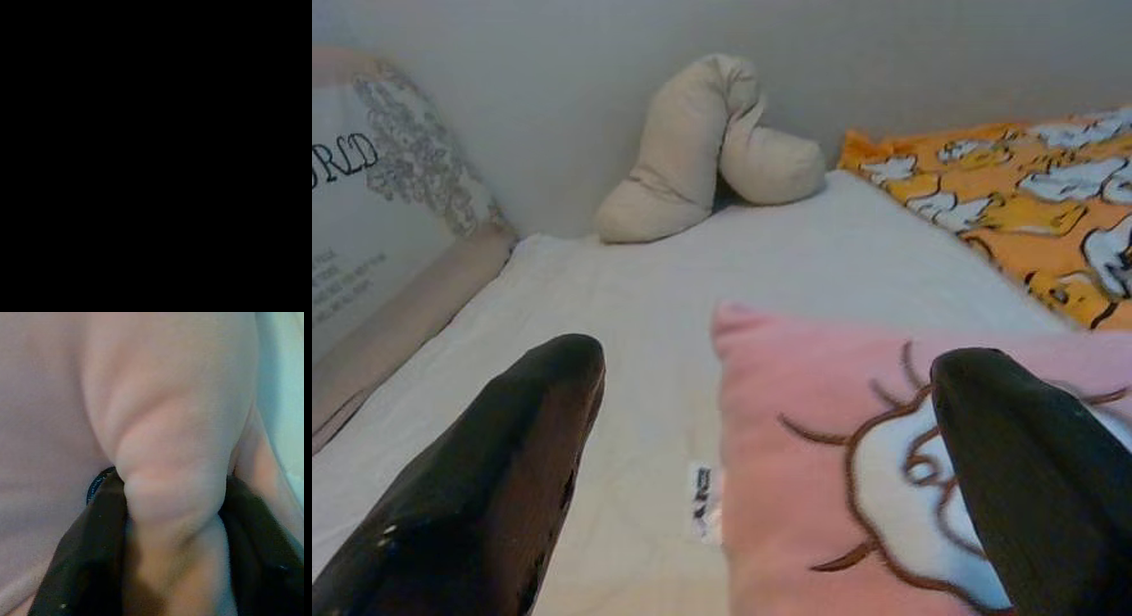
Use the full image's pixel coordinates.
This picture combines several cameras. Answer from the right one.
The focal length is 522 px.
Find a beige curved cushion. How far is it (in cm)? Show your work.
Position in the image: (703, 148)
Edge pixels: (676, 72), (714, 203)
Span in pixels = √((714 − 676)² + (203 − 72)²) = 136 px
Physical span ≈ 27.0 cm
Depth = focal length × physical span / span in pixels = 522 × 27.0 / 136 = 103.6 cm
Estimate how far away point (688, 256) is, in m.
0.915
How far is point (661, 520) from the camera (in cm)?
39.7
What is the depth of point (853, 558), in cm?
18.0
